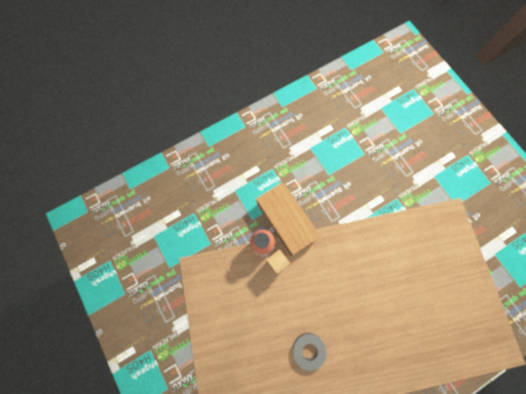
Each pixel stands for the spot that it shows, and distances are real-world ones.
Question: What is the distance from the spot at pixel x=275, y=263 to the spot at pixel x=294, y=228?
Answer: 8.5 cm

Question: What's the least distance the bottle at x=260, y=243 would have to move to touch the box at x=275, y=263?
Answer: 0.8 cm

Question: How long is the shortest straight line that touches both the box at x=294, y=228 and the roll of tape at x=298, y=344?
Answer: 16.1 cm

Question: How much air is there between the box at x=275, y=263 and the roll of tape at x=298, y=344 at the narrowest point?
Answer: 13.4 cm

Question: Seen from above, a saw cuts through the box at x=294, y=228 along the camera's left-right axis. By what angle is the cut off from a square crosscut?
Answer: 30 degrees

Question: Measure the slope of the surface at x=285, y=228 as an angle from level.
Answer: 1 degree

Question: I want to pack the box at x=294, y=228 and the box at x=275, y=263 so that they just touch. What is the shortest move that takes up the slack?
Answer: 1.7 cm

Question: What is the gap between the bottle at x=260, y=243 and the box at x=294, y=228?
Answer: 1.4 cm

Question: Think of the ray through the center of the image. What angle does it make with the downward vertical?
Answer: 14 degrees

